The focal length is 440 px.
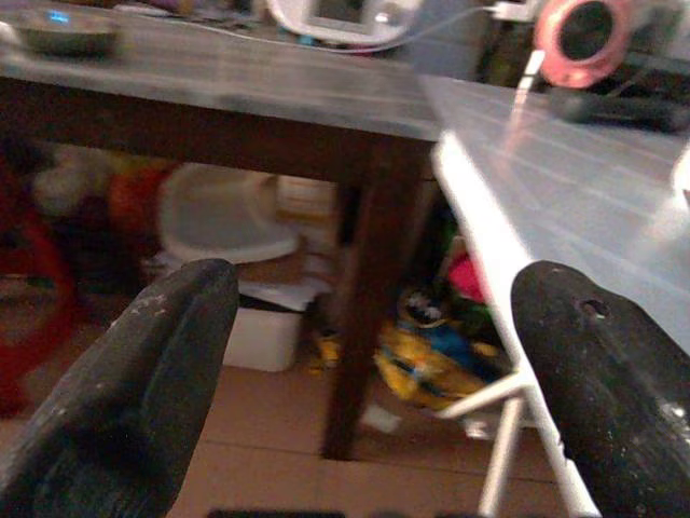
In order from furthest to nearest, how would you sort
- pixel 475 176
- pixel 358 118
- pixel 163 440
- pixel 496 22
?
pixel 496 22 > pixel 358 118 > pixel 475 176 > pixel 163 440

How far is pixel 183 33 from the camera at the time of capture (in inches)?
27.87

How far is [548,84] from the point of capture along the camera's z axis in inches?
29.24

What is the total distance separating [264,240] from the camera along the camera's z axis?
38.29 inches

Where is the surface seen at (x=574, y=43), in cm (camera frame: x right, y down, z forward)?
(35.7, -33.6, 69.3)

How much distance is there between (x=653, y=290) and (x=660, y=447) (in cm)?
23.0

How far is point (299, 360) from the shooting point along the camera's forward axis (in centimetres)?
108.6

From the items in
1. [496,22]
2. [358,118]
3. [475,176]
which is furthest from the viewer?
[496,22]

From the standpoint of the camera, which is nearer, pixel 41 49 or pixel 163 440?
pixel 163 440

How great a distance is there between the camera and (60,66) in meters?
0.46

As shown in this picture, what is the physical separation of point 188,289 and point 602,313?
0.07 m

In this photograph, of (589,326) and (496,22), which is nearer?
(589,326)

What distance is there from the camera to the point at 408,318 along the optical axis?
0.97m

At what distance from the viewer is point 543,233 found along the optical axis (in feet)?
0.95

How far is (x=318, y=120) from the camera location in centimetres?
47.0

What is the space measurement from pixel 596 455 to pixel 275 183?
3.762 feet

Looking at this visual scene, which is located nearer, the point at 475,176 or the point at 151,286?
the point at 151,286

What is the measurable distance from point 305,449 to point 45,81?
0.77 meters

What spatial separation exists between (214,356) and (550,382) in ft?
0.21

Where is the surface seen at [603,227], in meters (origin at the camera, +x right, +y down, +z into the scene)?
(0.182, -0.021, 0.312)

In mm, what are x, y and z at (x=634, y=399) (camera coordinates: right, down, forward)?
(41, 20, 62)

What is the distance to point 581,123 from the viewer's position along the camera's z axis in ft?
1.95
